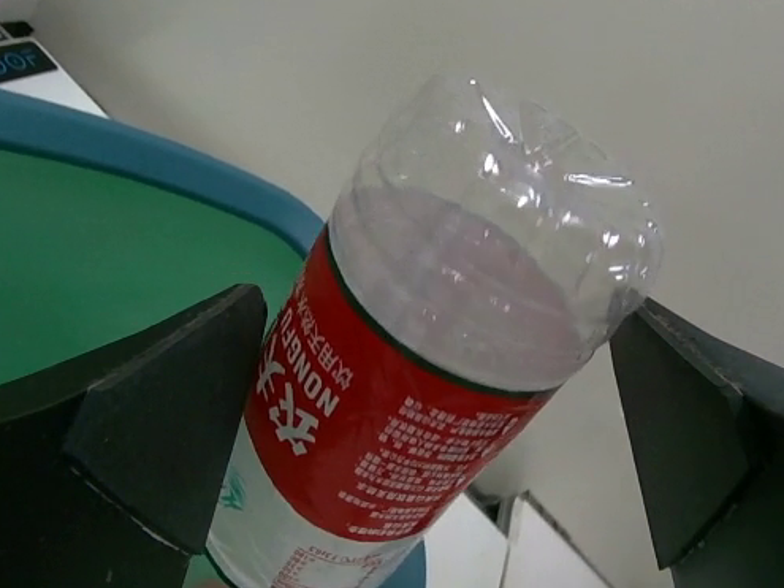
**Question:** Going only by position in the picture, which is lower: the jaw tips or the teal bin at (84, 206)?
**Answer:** the jaw tips

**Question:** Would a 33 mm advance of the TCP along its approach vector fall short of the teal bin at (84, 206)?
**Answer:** yes

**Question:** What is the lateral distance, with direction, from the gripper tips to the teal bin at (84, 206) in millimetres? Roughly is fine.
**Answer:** left: 140 mm

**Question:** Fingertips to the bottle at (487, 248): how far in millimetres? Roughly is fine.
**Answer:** 43 mm

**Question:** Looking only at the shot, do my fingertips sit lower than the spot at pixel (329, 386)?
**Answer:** no

